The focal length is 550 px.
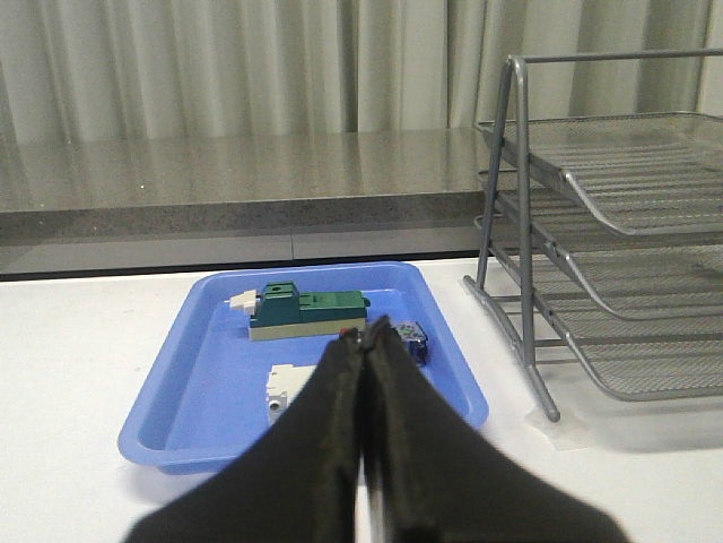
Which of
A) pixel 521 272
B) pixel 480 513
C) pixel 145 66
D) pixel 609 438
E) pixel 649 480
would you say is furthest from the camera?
pixel 145 66

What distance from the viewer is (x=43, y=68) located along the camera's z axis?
121.3 centimetres

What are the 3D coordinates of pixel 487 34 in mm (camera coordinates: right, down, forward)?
(276, -467, 1230)

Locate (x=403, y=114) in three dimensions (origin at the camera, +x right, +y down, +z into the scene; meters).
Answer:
(0.095, -0.302, 1.272)

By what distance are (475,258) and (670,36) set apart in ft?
2.848

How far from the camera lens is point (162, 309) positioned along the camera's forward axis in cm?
64.5

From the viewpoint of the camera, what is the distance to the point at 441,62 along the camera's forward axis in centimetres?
124.3

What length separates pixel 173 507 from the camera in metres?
0.063

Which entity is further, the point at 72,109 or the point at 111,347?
the point at 72,109

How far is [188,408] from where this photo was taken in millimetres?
458

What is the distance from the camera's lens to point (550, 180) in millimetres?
425

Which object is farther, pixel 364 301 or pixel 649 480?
pixel 364 301

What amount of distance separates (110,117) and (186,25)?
0.273 m

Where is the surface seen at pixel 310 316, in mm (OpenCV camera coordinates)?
(-53, 71, 561)

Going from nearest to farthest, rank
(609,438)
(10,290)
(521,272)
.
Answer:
(609,438), (521,272), (10,290)

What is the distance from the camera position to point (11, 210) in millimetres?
715

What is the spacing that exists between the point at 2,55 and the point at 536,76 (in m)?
1.161

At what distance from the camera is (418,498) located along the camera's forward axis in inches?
2.47

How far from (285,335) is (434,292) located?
198mm

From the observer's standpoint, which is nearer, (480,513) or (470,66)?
(480,513)

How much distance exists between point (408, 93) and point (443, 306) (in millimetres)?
751

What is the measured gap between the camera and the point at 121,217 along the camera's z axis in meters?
0.719

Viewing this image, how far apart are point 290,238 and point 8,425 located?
38.5 cm
